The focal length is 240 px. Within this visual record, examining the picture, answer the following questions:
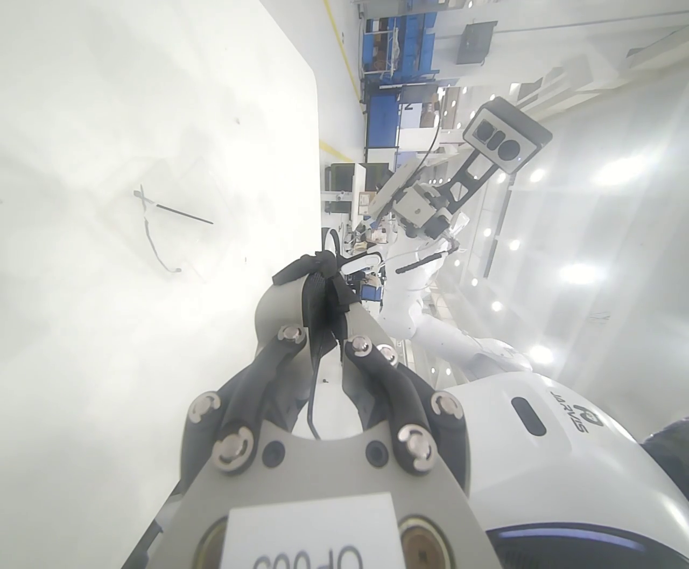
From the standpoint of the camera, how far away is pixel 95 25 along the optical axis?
185 millimetres

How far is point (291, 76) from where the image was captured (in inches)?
20.44

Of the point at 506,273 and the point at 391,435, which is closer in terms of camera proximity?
the point at 391,435

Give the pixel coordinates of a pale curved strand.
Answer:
(152,245)

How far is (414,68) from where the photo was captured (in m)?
4.25

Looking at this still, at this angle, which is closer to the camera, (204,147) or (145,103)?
(145,103)

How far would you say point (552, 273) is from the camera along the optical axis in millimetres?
4419

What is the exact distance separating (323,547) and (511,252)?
6.50 m

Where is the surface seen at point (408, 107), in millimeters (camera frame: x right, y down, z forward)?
(1625, -3676, 5044)

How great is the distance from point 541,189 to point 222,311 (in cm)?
616.7

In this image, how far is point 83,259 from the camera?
0.616 feet

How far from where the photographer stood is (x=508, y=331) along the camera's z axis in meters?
5.28

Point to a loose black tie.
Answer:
(177, 212)

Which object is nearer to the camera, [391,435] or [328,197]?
[391,435]

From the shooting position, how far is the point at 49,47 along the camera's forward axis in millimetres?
161

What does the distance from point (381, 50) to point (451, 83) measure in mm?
1387

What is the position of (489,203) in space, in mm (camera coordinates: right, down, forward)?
(3693, -1843, 5626)

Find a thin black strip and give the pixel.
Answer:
(314, 376)

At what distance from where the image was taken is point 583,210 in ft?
12.97

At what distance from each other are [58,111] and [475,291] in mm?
6975
